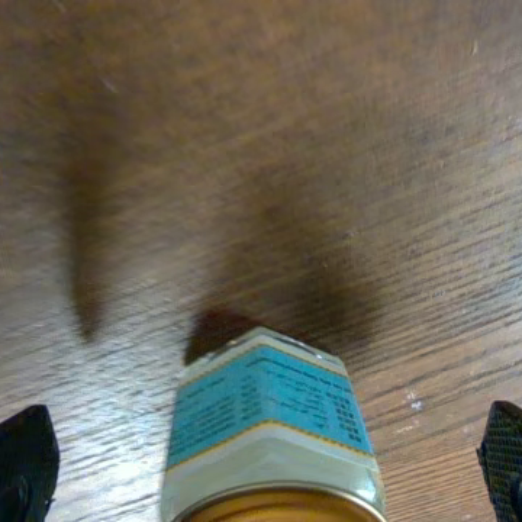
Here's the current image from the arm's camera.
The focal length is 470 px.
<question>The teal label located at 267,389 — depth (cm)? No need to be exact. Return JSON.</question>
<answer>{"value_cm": 9}</answer>
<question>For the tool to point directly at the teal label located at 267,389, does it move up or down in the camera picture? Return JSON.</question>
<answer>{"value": "up"}</answer>
